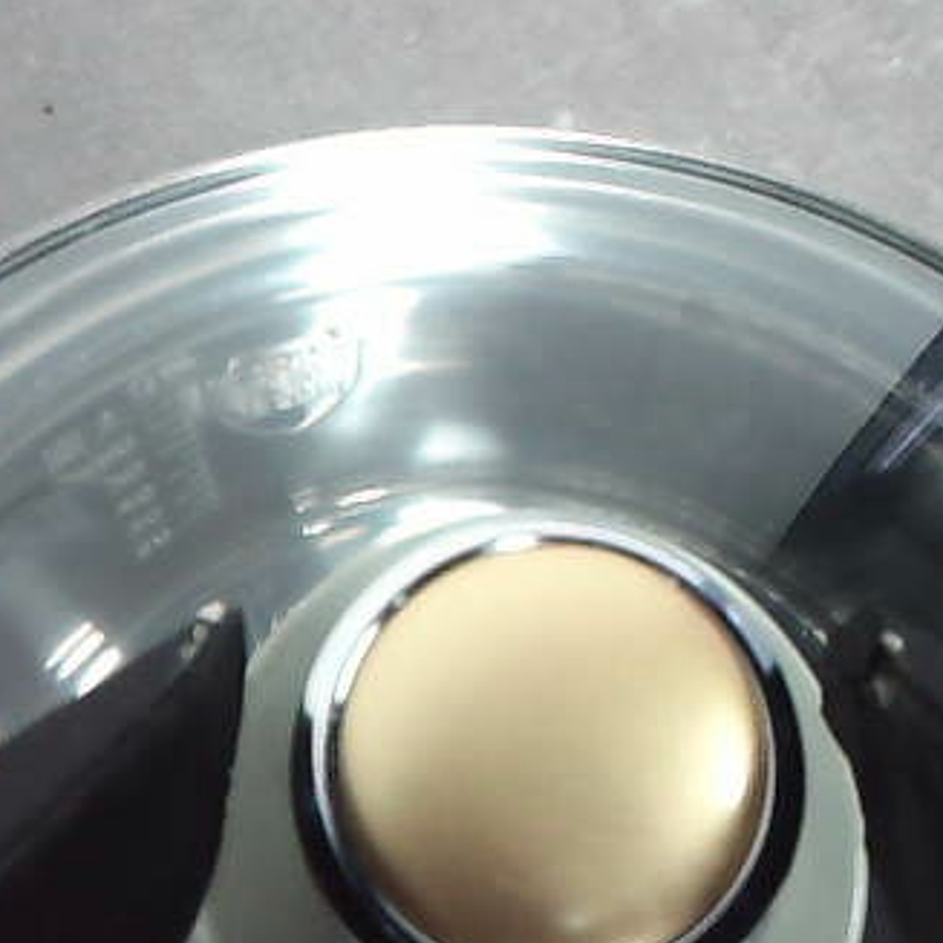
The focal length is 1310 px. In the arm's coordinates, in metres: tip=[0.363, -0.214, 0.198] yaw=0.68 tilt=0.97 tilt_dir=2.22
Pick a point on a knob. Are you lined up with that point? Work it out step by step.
Knob: at (549, 765)
Spot straight below the gripper: (540, 647)
Offset right in the picture ~ 0.000 m
Offset up in the picture ~ -0.016 m
Picture right, in the arm's axes = (cos(yaw), sin(yaw)) = (cos(0.68), sin(0.68)) = (0.778, 0.629)
Picture up, in the arm's axes = (-sin(yaw), cos(yaw)) = (-0.629, 0.778)
Move = offset right * picture right + offset up * picture up = 0.000 * (0.778, 0.629) + (-0.016) * (-0.629, 0.778) = (0.010, -0.012) m
New position = tip + move = (0.363, -0.214) + (0.010, -0.012) = (0.373, -0.226) m
Length of the move = sqrt(0.010**2 + (-0.012)**2) = 0.016 m
Lined up (within 0.02 m)? 0.016 < 0.02, so yes
